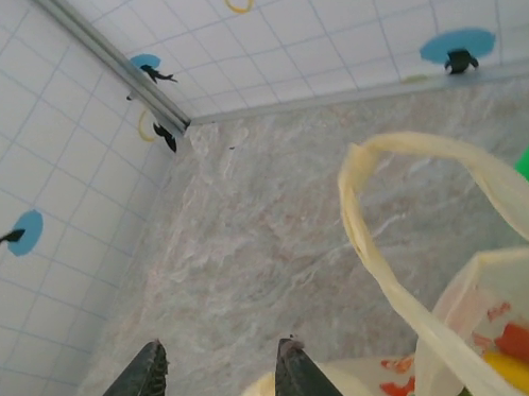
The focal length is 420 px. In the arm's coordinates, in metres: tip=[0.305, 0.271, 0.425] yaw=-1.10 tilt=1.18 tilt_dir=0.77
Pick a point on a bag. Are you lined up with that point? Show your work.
Bag: at (494, 305)
Where the gripper would land if lowered straight down: below the picture
Offset right in the picture ≈ 0.051 m
Offset up in the picture ≈ 0.086 m
Picture right, in the arm's axes = (cos(yaw), sin(yaw)) = (cos(-1.10), sin(-1.10)) = (0.454, -0.891)
Picture up, in the arm's axes = (-sin(yaw), cos(yaw)) = (0.891, 0.454)
Move = offset right × picture right + offset up × picture up = 0.051 × (0.454, -0.891) + 0.086 × (0.891, 0.454) = (0.100, -0.006) m
Goal = tip + move = (0.305, 0.271) + (0.100, -0.006) = (0.405, 0.265) m
Length of the move = √(0.100² + (-0.006)²) = 0.100 m
Lined up (within 0.02 m)? 0.100 ≥ 0.02, so no
